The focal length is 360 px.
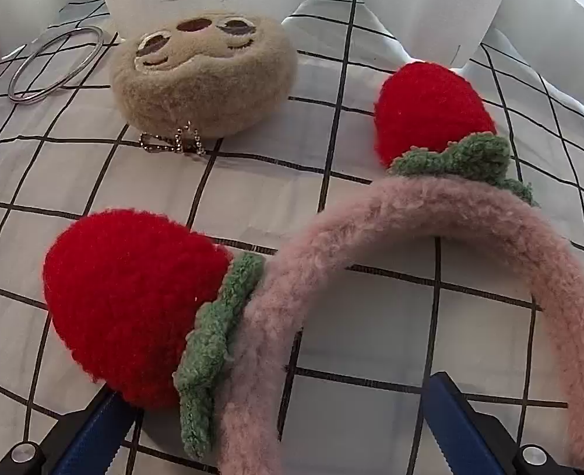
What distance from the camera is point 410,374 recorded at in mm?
110

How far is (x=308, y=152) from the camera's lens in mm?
146

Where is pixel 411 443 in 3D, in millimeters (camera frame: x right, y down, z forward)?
(41, 67, 100)

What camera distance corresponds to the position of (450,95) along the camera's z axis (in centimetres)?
11.9

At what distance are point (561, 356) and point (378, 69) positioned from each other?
6.40 inches

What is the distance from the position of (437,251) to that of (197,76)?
0.350ft

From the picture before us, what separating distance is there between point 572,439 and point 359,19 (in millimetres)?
249

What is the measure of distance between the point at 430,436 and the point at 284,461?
0.050 meters

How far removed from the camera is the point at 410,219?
101mm

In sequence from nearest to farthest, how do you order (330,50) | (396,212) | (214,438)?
(214,438) < (396,212) < (330,50)

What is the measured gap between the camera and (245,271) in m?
0.092

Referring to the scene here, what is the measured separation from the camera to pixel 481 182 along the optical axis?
10.4 cm

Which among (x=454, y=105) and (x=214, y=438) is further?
(x=454, y=105)

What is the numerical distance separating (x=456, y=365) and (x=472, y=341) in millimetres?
12

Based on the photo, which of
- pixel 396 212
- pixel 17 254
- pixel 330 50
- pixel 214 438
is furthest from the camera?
pixel 330 50

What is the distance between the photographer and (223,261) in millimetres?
97

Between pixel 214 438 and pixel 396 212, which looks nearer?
pixel 214 438

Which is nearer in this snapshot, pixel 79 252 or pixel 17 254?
pixel 79 252

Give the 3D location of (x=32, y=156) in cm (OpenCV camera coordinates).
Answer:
(-12.8, -4.5, 14.1)

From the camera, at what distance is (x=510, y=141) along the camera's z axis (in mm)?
159

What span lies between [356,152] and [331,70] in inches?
2.18

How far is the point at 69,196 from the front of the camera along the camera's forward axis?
132mm

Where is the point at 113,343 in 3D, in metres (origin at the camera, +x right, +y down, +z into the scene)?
(-0.047, 0.027, 0.083)
